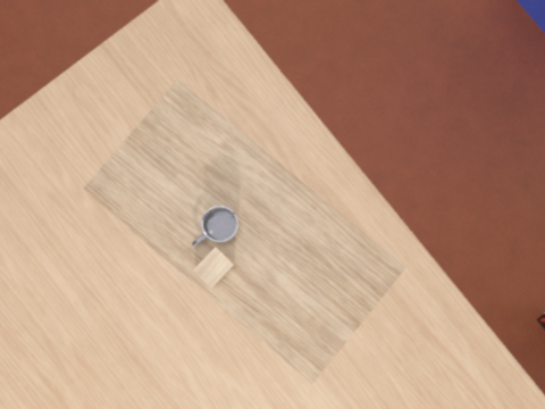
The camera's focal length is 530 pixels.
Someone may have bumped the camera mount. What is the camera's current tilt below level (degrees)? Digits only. 85
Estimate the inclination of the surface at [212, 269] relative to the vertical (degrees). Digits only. 90
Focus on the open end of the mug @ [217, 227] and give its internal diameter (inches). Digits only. 2.6
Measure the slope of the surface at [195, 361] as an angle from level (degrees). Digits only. 0
